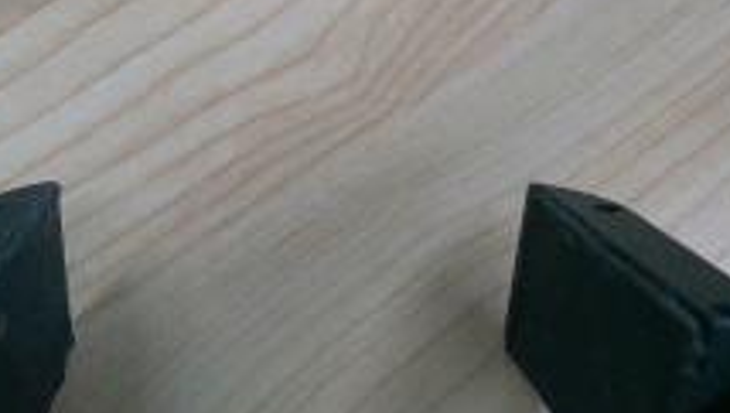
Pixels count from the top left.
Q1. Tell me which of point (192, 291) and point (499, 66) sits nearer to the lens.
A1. point (192, 291)

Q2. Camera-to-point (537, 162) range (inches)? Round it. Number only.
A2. 5

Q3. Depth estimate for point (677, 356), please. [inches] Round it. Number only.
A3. 3

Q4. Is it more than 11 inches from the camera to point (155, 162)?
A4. nope

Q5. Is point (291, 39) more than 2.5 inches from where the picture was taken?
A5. yep

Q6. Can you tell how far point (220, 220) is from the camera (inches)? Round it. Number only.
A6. 4

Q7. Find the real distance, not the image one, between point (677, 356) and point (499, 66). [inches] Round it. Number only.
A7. 3

